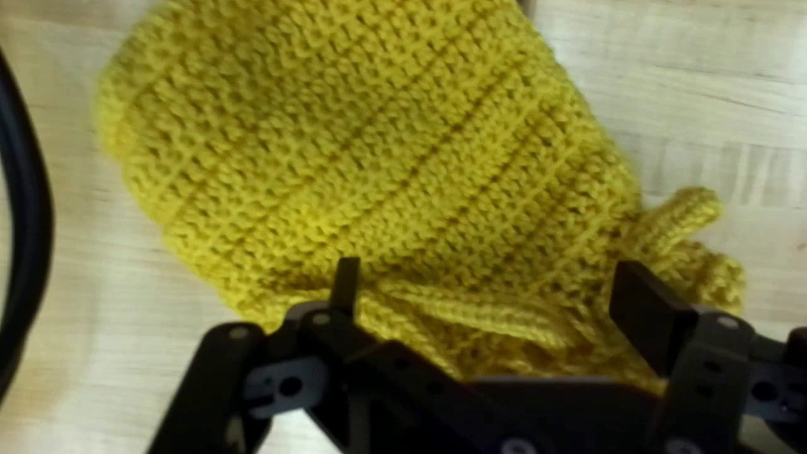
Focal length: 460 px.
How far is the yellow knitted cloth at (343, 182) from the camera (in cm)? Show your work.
Actual size ~ 21.6 cm
Edge pixels: (123, 172), (716, 199)
Size in pixels = sqrt((716 - 123)**2 + (199 - 172)**2) = 594 px
Depth = focal length * actual size / size in pixels = 460 * 21.6 / 594 = 16.7 cm
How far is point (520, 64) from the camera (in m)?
0.17
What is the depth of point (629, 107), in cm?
19.7
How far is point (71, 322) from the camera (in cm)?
21.0
